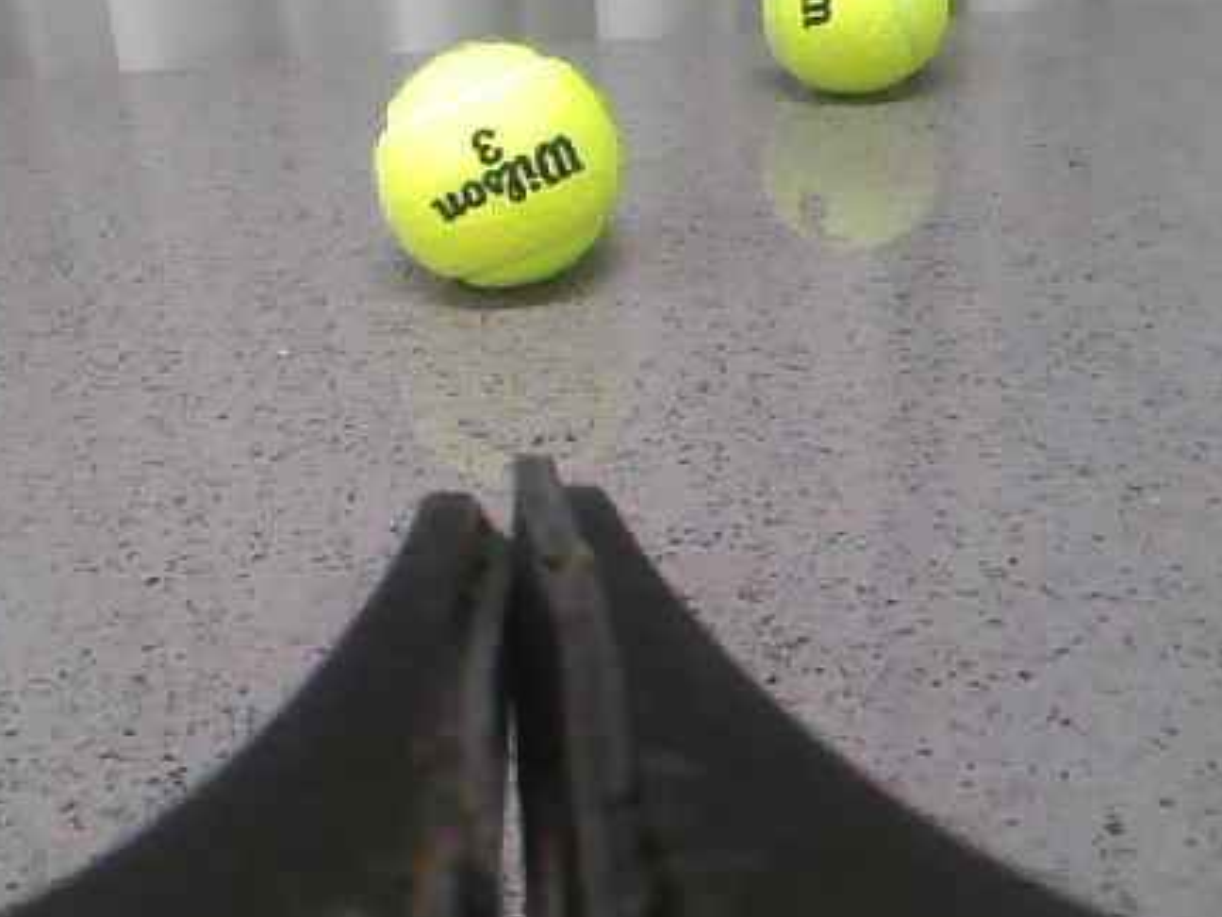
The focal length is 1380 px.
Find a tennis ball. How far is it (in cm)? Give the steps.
Position in the image: (493, 159)
Edges: (460, 280), (536, 51)
Apparent span = √((536 - 460)² + (280 - 51)²) = 241 px
Actual span ≈ 6.4 cm
Depth = focal length × actual span / apparent span = 1380 × 6.4 / 241 = 36.6 cm
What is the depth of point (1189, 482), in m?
0.27
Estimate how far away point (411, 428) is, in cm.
31.9
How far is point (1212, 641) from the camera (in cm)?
23.3
